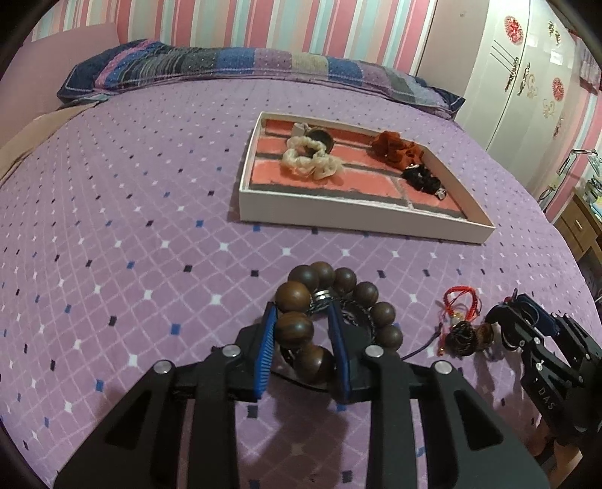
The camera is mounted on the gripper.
Depth reading at pixel x=131, y=207? Give it in cm. Reply in plain English.
Answer: Pixel x=131, y=207 is at a depth of 19.8 centimetres.
Locate a patchwork pillow and estimate the distance from the camera (cm).
Answer: x=226, y=64, 71.5 centimetres
Estimate how far from the lens pixel x=394, y=119 is. Give it in cm. Reply in plain English.
Answer: The camera is separated from pixel x=394, y=119 by 60.8 centimetres.
Give a pixel on the white tray, and its distance along the optical axis in cm.
Answer: x=339, y=214, 20.9 centimetres
